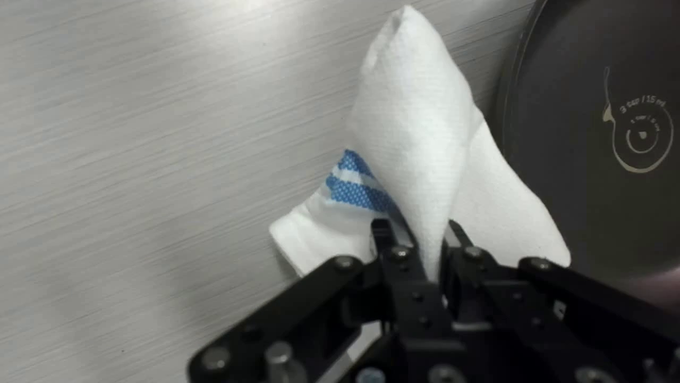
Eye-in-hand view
Please estimate how far point (219, 309) lies from point (580, 124). (in millimetres) Answer in JSON.
Answer: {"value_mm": 302}
What is the depth separation between point (112, 26) and point (580, 124), the farther of the two? (in millimetres) Answer in JSON.
Answer: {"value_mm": 43}
Tell me if point (219, 309) is beyond 400 mm from the camera. Answer in JSON.
Answer: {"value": false}
Find the distance between point (222, 92) and the camera. (in millimetres) Answer in JSON.
Answer: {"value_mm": 266}
what's the real distance point (210, 156) to point (112, 26)
(in millimetres) Answer in JSON.
Answer: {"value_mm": 102}
